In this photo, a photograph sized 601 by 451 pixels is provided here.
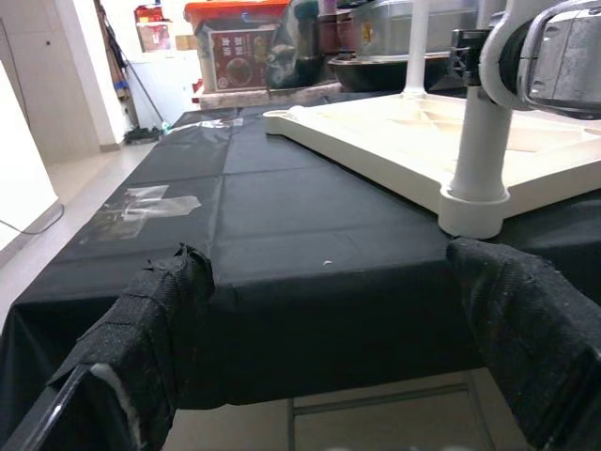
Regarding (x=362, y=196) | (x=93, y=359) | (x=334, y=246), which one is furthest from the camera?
(x=362, y=196)

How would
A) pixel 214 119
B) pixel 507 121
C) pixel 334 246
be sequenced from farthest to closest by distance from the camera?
pixel 214 119 > pixel 334 246 > pixel 507 121

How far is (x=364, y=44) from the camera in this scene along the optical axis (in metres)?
1.188

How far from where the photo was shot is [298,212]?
1.353 feet

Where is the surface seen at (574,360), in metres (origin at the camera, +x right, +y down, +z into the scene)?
(0.044, 0.022, 0.061)

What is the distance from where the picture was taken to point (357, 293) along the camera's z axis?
0.295 meters

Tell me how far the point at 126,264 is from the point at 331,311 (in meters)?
0.184

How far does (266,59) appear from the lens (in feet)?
4.541

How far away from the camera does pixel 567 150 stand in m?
0.409

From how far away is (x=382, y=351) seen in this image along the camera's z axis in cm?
30.6

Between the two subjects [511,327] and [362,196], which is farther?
[362,196]

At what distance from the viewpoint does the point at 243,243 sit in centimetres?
35.7

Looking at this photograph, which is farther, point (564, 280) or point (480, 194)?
point (480, 194)

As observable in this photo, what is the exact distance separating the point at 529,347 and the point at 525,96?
201mm

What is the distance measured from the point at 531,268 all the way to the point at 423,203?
1.069 ft

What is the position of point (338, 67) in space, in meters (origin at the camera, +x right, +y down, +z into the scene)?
(0.113, -0.480, 1.163)

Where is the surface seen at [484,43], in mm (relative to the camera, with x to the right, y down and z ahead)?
(122, -121, 254)

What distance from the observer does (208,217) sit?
0.417 meters

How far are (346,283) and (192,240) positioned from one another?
163 mm

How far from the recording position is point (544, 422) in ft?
0.217

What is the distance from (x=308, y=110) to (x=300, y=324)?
52.7 cm

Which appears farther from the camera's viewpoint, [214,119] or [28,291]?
[214,119]

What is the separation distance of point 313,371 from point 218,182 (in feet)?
0.984
